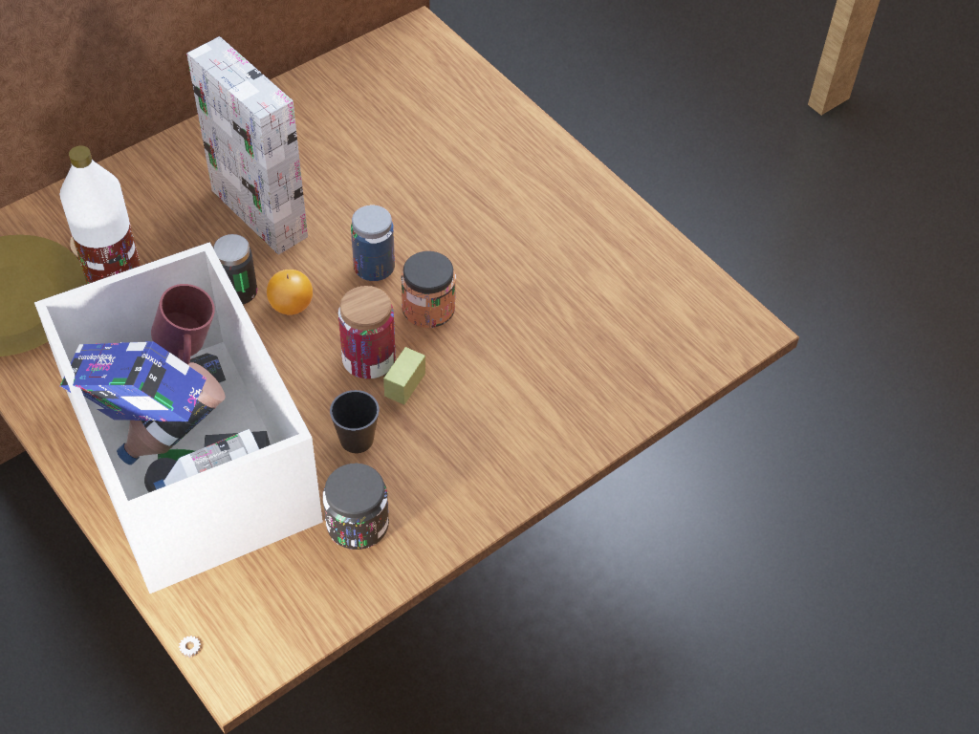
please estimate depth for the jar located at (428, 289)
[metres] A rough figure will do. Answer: 2.2 meters
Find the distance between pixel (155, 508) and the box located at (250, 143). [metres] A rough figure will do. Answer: 0.6 meters
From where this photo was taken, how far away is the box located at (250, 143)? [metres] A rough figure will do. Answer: 2.2 meters
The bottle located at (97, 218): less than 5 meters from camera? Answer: yes
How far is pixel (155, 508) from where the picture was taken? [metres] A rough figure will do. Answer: 1.8 meters
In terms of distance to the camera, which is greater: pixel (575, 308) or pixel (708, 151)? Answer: pixel (708, 151)
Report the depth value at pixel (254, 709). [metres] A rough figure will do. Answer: 1.9 meters
